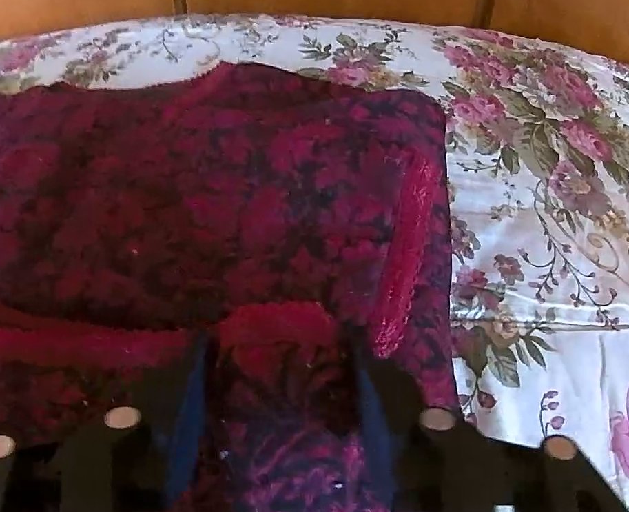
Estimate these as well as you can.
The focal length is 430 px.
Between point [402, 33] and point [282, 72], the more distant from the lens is point [402, 33].
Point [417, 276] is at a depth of 6.4 in.
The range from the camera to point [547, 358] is 7.1 in.
